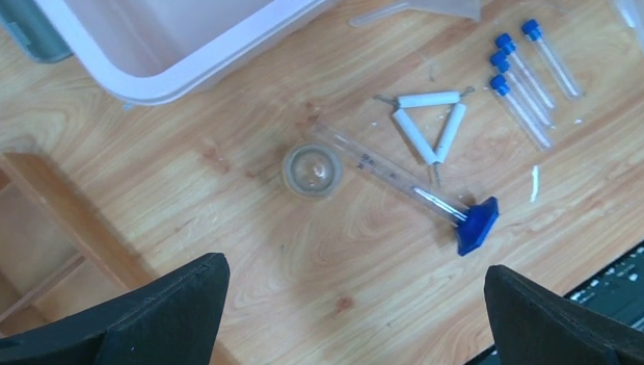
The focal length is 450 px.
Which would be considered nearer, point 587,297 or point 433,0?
point 433,0

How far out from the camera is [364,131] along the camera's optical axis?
0.39m

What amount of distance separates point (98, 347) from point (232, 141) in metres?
0.32

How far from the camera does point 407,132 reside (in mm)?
387

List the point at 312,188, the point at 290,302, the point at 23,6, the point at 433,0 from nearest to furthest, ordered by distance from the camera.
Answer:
the point at 23,6, the point at 312,188, the point at 433,0, the point at 290,302

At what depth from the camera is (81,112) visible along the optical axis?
1.244 feet

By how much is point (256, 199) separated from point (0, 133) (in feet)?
0.68

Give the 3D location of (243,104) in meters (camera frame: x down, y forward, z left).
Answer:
(-0.065, 0.387, 0.065)

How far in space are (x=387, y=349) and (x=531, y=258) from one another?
161 mm

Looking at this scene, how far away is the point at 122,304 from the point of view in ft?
0.33

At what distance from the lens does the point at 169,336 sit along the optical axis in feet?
0.35

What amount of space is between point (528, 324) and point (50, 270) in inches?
15.32

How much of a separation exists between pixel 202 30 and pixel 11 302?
263 millimetres

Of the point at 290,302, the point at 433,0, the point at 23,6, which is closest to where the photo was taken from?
the point at 23,6

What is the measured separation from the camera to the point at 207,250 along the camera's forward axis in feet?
1.28

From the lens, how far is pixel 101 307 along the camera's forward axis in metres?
0.10

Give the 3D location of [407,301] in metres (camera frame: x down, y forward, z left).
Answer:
(0.109, 0.402, -0.079)

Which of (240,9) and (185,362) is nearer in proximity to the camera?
(185,362)

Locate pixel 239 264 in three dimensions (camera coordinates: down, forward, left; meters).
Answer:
(0.071, 0.392, 0.071)

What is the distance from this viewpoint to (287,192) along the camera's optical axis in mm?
392

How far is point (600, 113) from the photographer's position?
40.7 centimetres

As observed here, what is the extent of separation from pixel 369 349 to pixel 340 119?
0.21m
